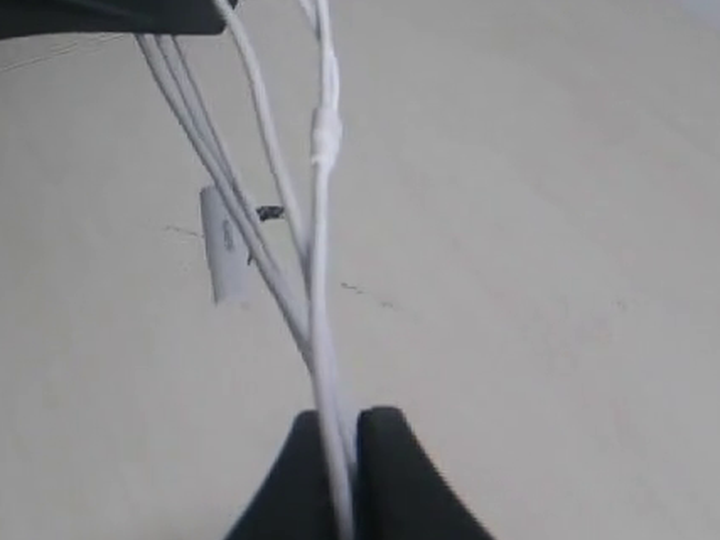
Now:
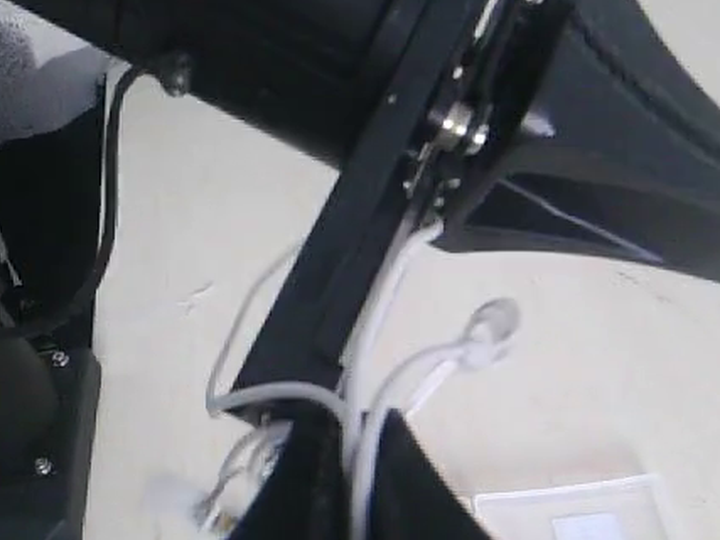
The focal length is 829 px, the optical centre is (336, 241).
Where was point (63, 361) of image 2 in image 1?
out of view
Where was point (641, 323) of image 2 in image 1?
[361, 331]
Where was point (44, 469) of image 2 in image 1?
out of view
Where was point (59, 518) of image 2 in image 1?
out of view
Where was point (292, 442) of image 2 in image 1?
on the gripper
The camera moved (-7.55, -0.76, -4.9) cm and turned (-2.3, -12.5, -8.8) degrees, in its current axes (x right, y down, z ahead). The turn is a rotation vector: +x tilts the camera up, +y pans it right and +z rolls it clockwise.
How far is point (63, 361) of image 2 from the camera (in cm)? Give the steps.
Same point in image 1: out of view, so can't triangulate
Estimated depth ~ 49.7 cm
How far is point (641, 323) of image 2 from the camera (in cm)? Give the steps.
Same point in image 1: (361, 331)
Lens distortion: small
With the camera's turn undone = (361, 331) rotated by (2.3, 12.5, 8.8) degrees = (533, 317)
Parallax in x = 533 - 641 = -108 px
Pixels from centre = 533 - 336 = 197 px
Depth = (focal length * move right - pixels from centre * move ahead) / parallax = (829 * (-7.55) - 197 * (-4.9)) / (-108) = (-6258.95 - (-965.3)) / (-108) = -5293.65 / (-108) = 49.0 cm
